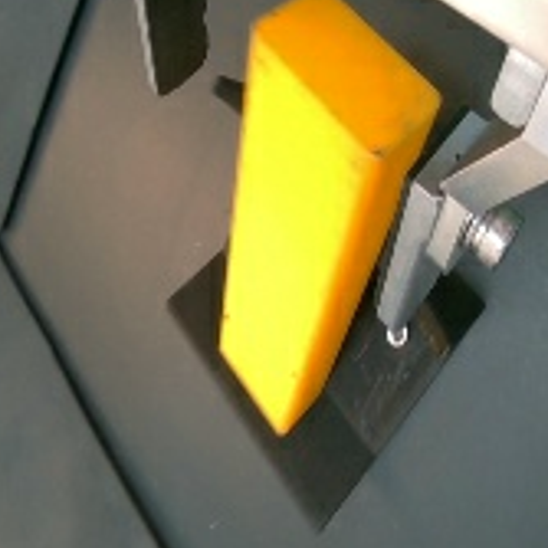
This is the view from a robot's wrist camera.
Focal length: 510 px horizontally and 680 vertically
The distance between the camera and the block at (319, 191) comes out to 6 inches.
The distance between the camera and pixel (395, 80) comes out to 6 inches.
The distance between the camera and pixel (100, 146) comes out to 14 inches.
